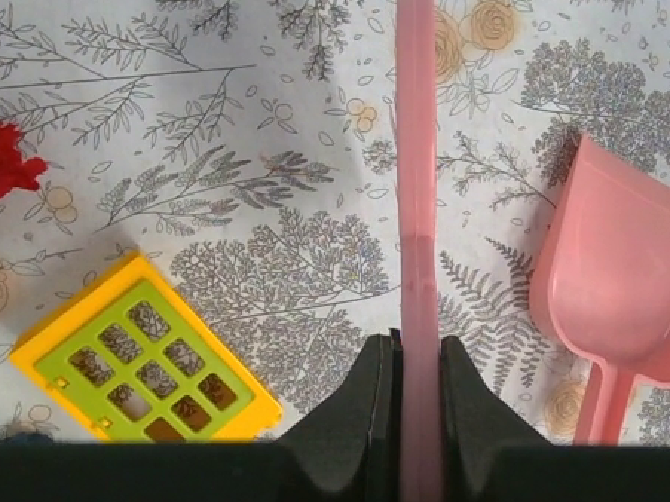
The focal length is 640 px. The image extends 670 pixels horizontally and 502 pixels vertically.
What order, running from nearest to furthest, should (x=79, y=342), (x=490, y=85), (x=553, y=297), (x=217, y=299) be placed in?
(x=79, y=342) < (x=217, y=299) < (x=490, y=85) < (x=553, y=297)

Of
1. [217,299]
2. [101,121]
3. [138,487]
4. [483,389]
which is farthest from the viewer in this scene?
[217,299]

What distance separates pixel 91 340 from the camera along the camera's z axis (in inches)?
10.82

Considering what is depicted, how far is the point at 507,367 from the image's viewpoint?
1.230ft

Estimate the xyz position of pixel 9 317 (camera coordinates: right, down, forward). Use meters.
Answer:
(-0.139, 0.029, 0.299)

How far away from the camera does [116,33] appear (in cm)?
29.4

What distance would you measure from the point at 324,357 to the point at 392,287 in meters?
0.052

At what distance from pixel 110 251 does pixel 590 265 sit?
0.883 feet

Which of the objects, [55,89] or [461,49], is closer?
[55,89]

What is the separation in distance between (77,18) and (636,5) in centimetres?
30.4

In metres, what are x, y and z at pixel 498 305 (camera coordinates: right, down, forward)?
(0.097, 0.032, 0.367)

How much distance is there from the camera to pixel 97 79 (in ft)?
0.969

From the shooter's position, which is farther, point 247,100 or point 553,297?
point 553,297

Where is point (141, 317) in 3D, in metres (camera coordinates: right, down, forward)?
(-0.080, 0.028, 0.283)

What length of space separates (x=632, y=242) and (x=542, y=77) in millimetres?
122

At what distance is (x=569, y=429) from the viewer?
0.396m

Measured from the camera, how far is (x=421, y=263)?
160 mm

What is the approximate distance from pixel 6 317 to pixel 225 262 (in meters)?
0.094

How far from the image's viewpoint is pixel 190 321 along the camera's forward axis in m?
0.287

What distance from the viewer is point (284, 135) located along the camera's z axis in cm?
32.0

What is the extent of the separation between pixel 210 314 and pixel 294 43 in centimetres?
13.7

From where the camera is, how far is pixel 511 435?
0.083 meters

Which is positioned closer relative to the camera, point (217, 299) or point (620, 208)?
point (217, 299)
